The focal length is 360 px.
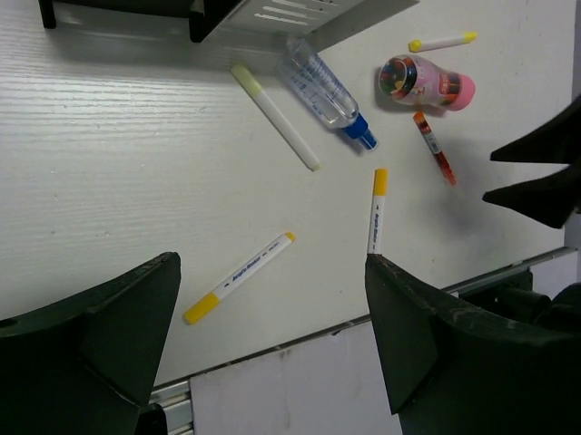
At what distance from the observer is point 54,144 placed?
243 mm

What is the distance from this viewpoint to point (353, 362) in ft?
1.330

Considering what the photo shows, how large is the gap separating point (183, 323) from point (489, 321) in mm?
269

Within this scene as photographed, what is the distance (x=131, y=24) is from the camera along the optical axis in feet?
0.853

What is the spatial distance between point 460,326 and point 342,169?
0.313 m

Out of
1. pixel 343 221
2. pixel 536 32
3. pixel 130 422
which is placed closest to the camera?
pixel 130 422

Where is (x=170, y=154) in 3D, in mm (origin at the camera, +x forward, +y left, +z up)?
(284, 91, 53)

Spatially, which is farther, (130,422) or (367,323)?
(367,323)

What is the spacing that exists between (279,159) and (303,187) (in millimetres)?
39

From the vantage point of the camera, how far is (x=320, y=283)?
14.74 inches

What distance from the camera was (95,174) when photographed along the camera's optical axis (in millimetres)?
258

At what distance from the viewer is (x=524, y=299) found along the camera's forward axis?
1.660 feet

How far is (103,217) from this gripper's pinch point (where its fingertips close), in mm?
173

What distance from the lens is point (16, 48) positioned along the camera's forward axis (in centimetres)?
22.8

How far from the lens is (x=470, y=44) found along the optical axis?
0.469m

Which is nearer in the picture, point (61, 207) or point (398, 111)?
point (61, 207)

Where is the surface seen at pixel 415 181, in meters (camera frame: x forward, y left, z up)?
(0.437, -0.162, 0.048)

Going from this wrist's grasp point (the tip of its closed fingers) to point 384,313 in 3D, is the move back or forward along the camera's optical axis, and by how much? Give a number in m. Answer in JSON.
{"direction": "back", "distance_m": 0.030}

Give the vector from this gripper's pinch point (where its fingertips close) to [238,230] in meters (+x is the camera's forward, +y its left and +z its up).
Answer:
(0.171, 0.035, 0.008)

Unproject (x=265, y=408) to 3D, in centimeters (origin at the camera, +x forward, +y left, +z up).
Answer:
(34.9, 1.8, -18.5)

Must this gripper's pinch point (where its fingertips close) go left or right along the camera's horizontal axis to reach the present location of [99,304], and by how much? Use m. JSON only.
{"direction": "left", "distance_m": 0.041}

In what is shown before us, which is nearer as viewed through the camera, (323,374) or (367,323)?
(323,374)

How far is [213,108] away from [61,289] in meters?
0.182

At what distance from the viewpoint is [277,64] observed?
12.78 inches

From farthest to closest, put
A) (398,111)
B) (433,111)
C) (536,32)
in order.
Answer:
(536,32) → (433,111) → (398,111)

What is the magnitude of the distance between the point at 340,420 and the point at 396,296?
365 mm

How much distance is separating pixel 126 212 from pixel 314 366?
0.804ft
